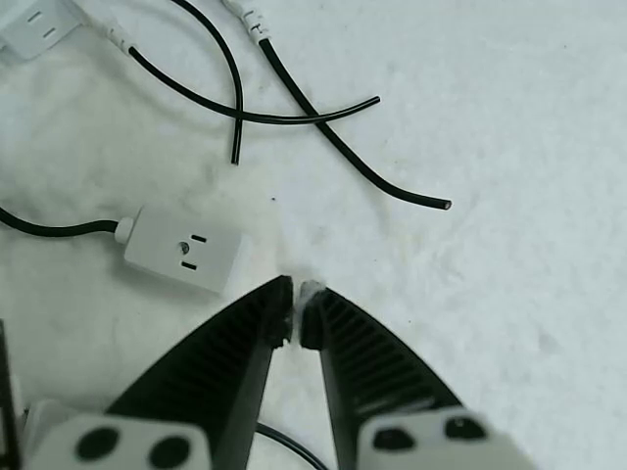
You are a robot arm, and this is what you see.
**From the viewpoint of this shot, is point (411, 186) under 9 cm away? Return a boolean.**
false

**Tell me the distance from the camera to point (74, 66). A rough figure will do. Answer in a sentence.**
From where the picture was taken, point (74, 66) is about 21 cm away.

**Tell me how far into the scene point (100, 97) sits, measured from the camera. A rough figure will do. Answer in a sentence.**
From the viewpoint of this photo, point (100, 97) is 21 cm away.

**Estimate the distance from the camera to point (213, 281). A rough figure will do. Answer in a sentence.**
Measured from the camera, point (213, 281) is 18 cm away.

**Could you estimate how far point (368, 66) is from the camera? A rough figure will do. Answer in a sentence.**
From the lens, point (368, 66) is about 22 cm away.

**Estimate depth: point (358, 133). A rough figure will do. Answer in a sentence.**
The camera sees point (358, 133) at a depth of 22 cm.

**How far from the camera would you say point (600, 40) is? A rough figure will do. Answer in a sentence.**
The image puts point (600, 40) at a depth of 23 cm.

